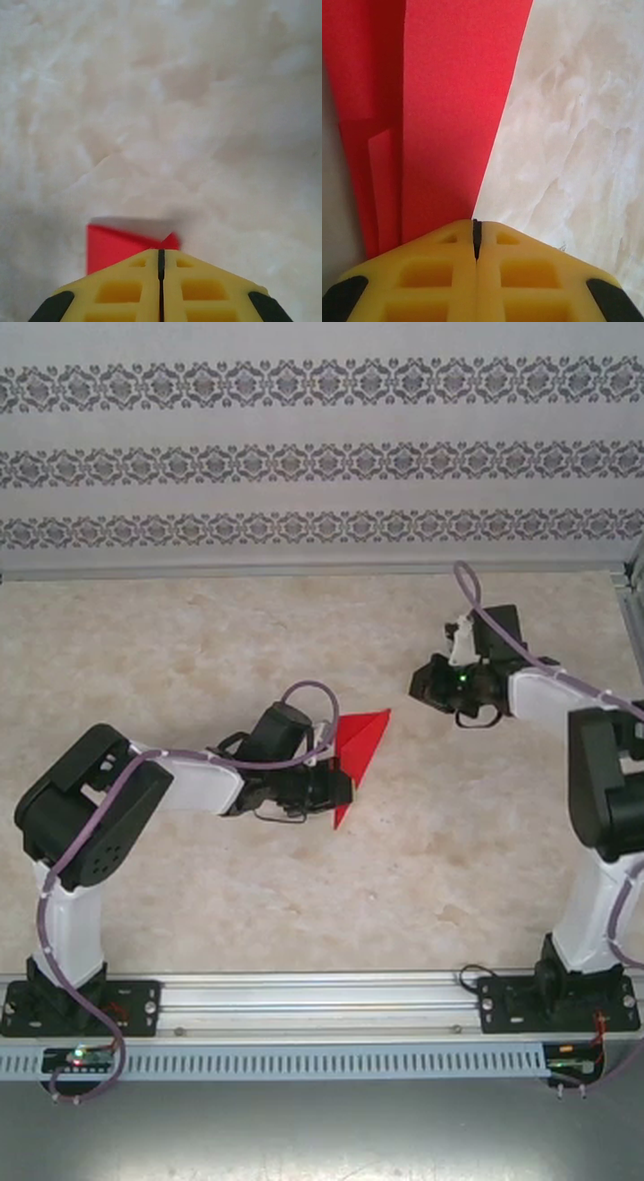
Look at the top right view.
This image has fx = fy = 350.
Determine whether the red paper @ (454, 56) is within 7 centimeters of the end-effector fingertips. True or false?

True

